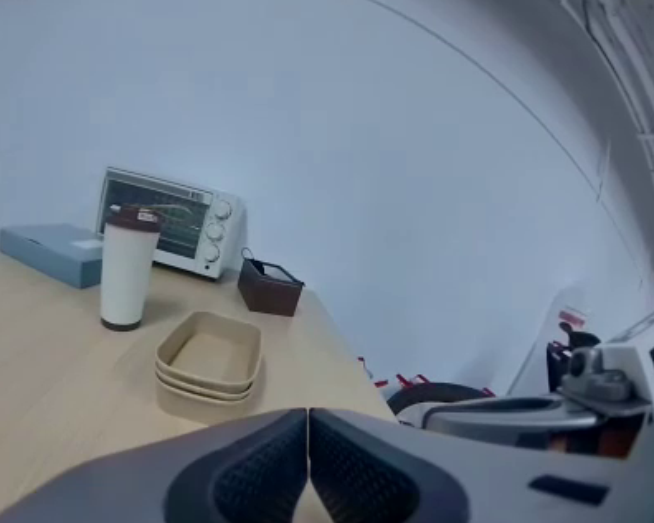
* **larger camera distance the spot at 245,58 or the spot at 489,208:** The spot at 489,208
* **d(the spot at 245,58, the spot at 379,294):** 1.16 metres
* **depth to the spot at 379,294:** 1.13 metres
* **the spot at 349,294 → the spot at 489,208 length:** 0.89 metres
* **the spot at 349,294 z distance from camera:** 1.09 metres
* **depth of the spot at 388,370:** 1.21 metres
